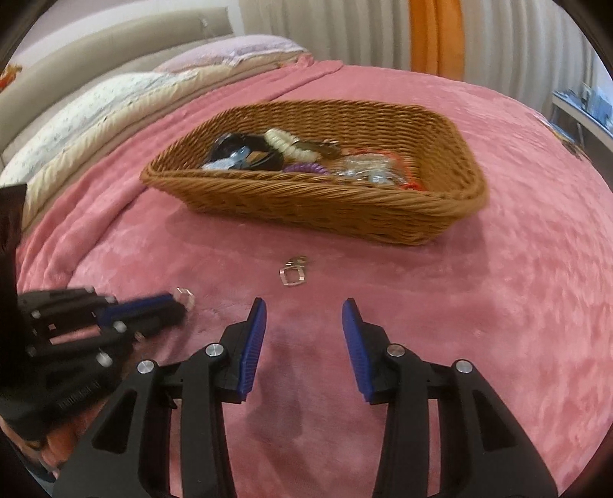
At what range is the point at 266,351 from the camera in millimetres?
124

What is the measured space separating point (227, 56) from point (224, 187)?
2.590 ft

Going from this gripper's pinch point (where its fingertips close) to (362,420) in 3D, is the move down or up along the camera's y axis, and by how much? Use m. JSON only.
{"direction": "down", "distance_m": 0.049}

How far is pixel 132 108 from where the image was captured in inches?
14.05

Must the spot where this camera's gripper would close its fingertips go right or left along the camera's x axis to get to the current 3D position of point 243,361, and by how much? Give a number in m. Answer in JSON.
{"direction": "left", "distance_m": 0.023}

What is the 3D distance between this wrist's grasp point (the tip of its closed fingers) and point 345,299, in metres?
0.026

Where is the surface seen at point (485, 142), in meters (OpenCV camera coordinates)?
(0.290, -0.172, 0.270)

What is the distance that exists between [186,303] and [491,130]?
0.551 metres

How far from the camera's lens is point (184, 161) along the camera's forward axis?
222mm

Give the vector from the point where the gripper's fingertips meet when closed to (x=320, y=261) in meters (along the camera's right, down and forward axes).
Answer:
(0.009, -0.028, 0.033)

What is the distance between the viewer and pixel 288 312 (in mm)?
139

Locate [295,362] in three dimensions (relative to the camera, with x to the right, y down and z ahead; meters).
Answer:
(-0.005, 0.062, 0.118)

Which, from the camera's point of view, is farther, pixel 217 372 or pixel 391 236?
pixel 391 236

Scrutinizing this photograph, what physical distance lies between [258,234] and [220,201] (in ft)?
0.137

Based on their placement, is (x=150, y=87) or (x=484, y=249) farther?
(x=150, y=87)

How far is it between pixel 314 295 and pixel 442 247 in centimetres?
10.2

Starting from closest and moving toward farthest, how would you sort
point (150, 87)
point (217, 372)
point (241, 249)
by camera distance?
point (217, 372)
point (241, 249)
point (150, 87)

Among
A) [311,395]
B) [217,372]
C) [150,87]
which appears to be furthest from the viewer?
[150,87]

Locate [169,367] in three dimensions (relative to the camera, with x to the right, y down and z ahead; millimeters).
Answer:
(-51, 44, 69)

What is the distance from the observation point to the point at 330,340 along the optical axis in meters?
0.124

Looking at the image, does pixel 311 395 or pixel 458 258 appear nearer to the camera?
pixel 311 395

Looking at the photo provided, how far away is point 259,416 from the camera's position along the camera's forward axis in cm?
9.8

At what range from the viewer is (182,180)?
0.150 m

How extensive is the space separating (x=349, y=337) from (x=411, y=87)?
2.479 ft

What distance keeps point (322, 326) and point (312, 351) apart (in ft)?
0.054

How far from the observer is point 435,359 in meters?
0.106

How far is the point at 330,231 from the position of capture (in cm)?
17.5
